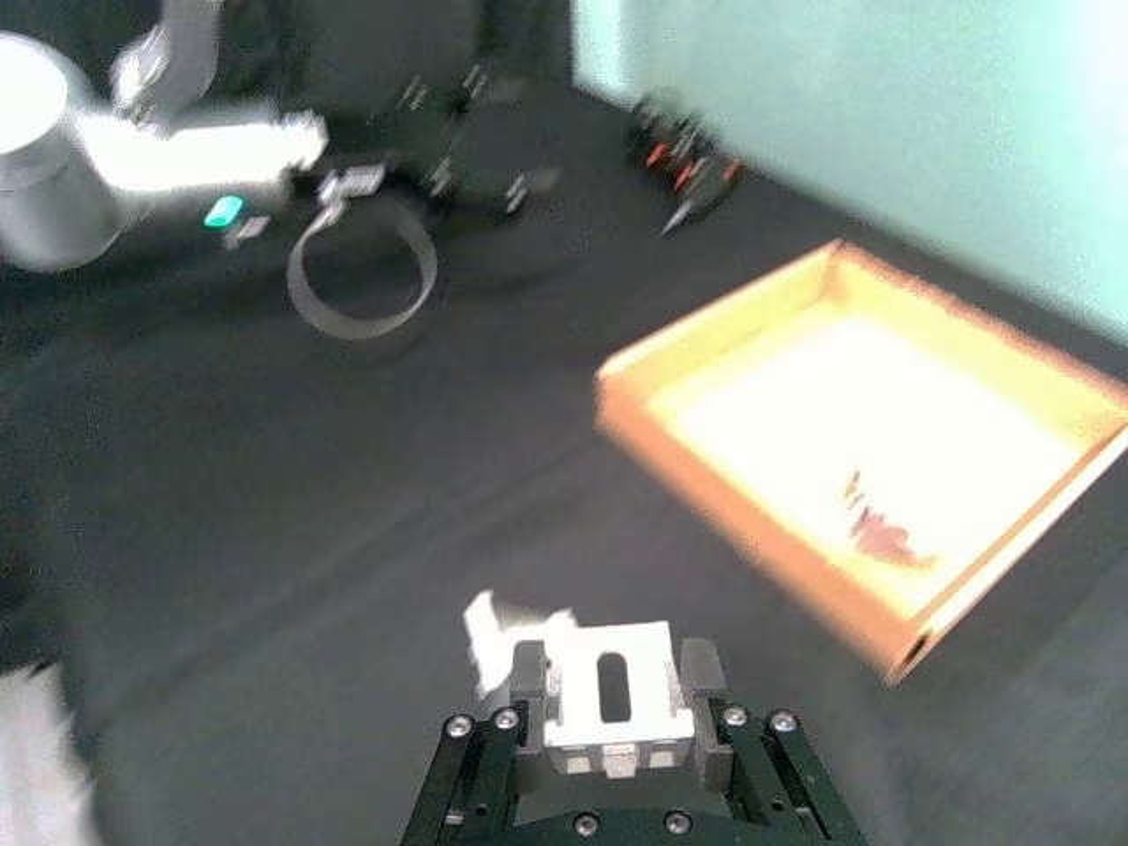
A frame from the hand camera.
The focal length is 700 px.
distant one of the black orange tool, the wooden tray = black orange tool
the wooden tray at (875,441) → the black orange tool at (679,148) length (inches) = 12.1
